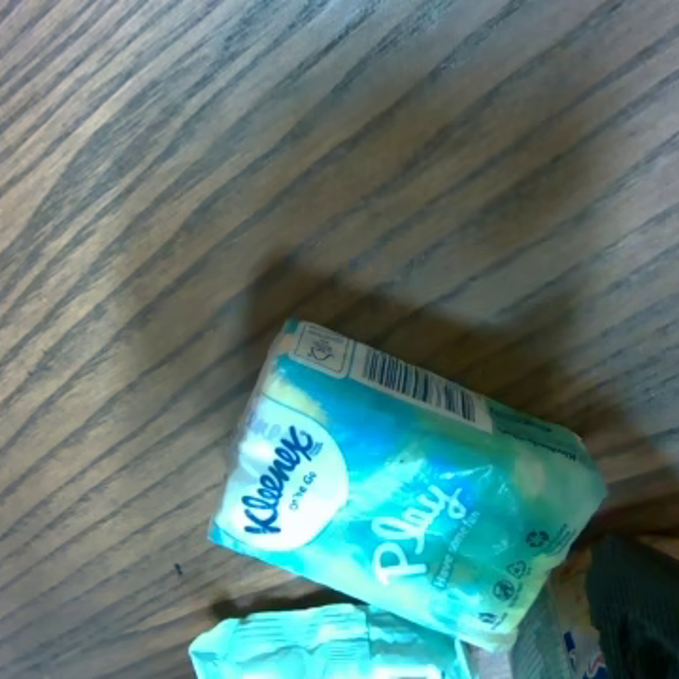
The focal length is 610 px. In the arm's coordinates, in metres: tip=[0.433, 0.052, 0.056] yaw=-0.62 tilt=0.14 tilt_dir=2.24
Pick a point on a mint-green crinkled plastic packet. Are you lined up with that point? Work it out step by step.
Mint-green crinkled plastic packet: at (410, 493)
Spot straight below the gripper: (316, 462)
Error right in the picture ≈ 0.018 m
Error up in the picture ≈ -0.005 m
Picture right, in the arm's axes = (cos(yaw), sin(yaw)) = (cos(-0.62), sin(-0.62)) = (0.814, -0.581)
Picture up, in the arm's axes = (-sin(yaw), cos(yaw)) = (0.581, 0.814)
Move = error right × picture right + error up × picture up = 0.018 × (0.814, -0.581) + (-0.005) × (0.581, 0.814) = (0.012, -0.015) m
Target = tip + move = (0.433, 0.052) + (0.012, -0.015) = (0.445, 0.037) m
Distance to move = √(0.012² + (-0.015)²) = 0.019 m
Lined up (within 0.02 m)? 0.019 < 0.02, so yes
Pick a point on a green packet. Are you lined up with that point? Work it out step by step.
Green packet: at (344, 640)
Spot straight below the gripper: (316, 462)
Error right in the picture ≈ 0.006 m
Error up in the picture ≈ -0.086 m
Picture right, in the arm's axes = (cos(yaw), sin(yaw)) = (cos(-0.62), sin(-0.62)) = (0.814, -0.581)
Picture up, in the arm's axes = (-sin(yaw), cos(yaw)) = (0.581, 0.814)
Move = error right × picture right + error up × picture up = 0.006 × (0.814, -0.581) + (-0.086) × (0.581, 0.814) = (-0.045, -0.073) m
Target = tip + move = (0.433, 0.052) + (-0.045, -0.073) = (0.388, -0.021) m
Distance to move = √((-0.045)² + (-0.073)²) = 0.086 m
Lined up (within 0.02 m)? 0.086 ≥ 0.02, so no
